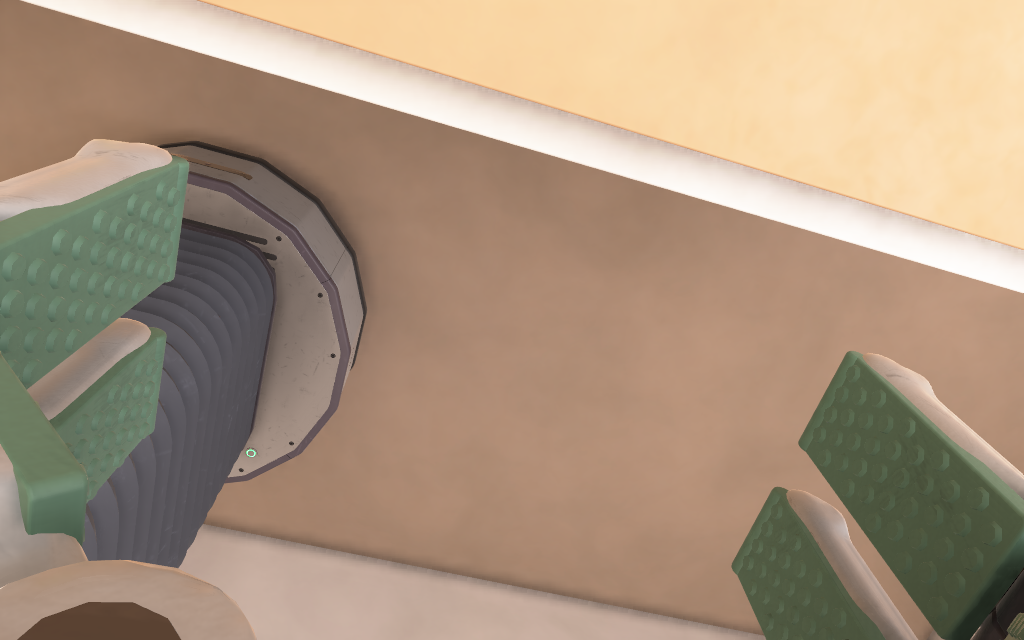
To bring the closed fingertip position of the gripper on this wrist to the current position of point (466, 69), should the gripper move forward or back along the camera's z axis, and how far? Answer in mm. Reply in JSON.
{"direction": "forward", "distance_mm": 367}

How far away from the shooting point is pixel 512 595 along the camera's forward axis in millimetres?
1760

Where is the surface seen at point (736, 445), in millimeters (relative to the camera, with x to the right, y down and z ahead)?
(510, 285, 1648)

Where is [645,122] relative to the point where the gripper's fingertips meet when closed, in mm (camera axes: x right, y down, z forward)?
(97, -152, 386)

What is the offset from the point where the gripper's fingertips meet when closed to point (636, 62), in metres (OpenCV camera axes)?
(0.088, -0.189, 0.369)

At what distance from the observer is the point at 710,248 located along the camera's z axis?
1.455 m

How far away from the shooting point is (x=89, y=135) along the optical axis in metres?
1.322

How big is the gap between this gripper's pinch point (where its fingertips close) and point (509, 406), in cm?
146.7

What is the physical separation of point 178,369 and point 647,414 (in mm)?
1045

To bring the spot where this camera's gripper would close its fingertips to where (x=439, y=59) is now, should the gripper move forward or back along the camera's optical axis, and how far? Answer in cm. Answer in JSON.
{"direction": "forward", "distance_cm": 36.4}

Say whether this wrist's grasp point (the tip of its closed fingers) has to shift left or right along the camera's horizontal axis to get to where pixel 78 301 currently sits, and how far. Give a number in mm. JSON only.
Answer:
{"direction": "left", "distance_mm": 50}

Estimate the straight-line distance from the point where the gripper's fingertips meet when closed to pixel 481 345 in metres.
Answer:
1.396

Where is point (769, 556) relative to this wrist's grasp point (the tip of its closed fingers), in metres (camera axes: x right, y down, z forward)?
(0.050, 0.031, 0.004)

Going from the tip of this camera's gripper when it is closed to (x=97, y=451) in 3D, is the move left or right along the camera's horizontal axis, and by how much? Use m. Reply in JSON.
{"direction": "left", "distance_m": 0.058}

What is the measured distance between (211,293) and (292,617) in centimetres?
85.9

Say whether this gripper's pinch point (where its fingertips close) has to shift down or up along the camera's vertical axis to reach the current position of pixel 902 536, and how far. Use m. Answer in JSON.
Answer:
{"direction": "down", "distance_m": 0.019}

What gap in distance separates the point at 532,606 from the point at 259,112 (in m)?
1.256

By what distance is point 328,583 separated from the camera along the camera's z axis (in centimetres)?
163.0

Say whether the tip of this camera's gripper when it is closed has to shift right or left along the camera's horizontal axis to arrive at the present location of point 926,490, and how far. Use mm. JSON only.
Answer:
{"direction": "right", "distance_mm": 60}

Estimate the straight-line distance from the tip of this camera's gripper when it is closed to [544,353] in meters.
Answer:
1.410
